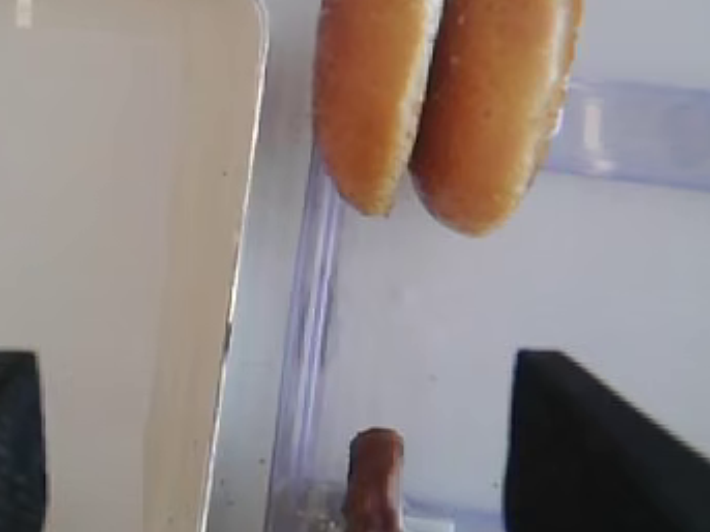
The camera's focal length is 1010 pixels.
### What distance separates the spot at 30,112 from the camera?
Approx. 0.35 meters

### Find the depth of the spot at 77,183.
Approx. 0.35 meters

### How far away does the spot at 659,272 sit from the point where this was shot?
Approx. 0.35 meters

### Tell me the distance from the camera to the spot at 644,58.
Approx. 0.35 meters

